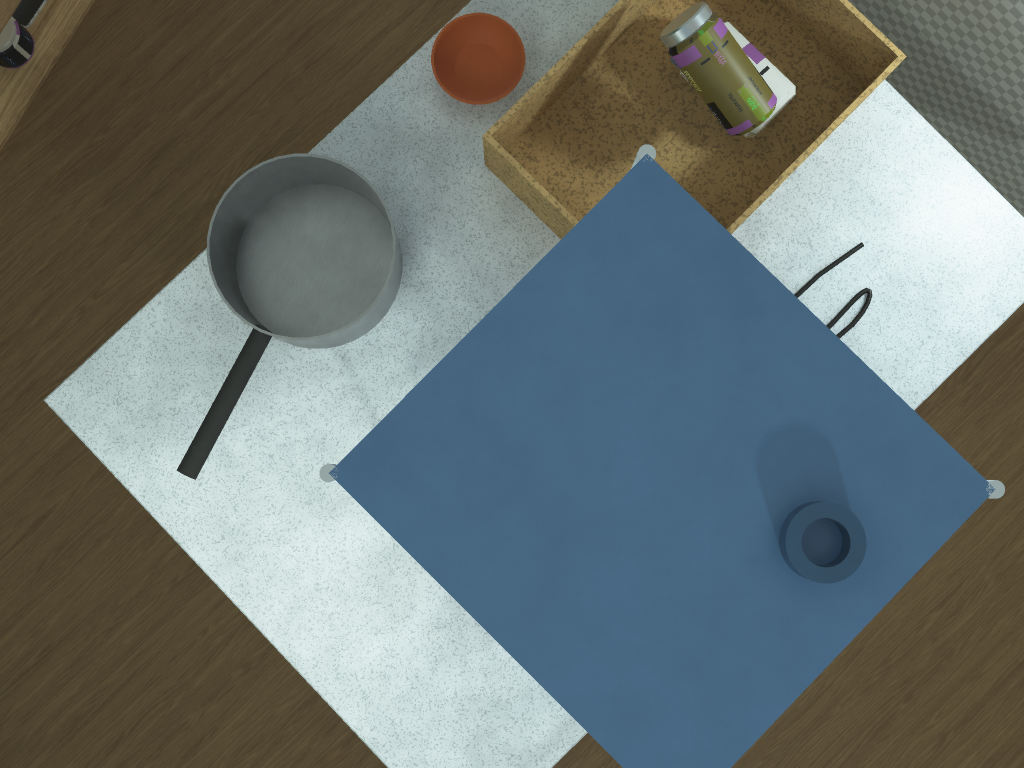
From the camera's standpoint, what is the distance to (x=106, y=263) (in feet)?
7.57

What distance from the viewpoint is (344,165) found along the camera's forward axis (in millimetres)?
1267

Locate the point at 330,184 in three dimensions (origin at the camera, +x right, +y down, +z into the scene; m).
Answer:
(-0.209, -0.230, 1.375)

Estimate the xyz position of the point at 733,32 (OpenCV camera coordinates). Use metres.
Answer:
(0.246, -0.390, 1.324)

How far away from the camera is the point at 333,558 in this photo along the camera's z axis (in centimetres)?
135.1

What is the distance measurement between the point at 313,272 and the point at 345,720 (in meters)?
0.51

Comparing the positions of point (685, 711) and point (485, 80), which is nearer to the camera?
point (685, 711)

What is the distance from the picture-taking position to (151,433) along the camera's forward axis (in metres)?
1.36

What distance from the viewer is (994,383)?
2.30 metres

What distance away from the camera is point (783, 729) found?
7.375 ft

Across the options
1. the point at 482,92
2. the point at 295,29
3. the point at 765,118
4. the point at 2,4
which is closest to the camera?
the point at 765,118

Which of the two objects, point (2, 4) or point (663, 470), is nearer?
point (663, 470)

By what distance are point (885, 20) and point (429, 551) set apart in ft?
3.69

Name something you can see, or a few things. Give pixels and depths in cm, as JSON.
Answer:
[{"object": "bowl", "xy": [478, 58], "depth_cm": 138.9}]

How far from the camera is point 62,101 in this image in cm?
233.1

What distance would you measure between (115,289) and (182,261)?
5.48 inches

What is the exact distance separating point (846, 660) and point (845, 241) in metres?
1.14

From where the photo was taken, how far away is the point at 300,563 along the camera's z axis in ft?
4.43
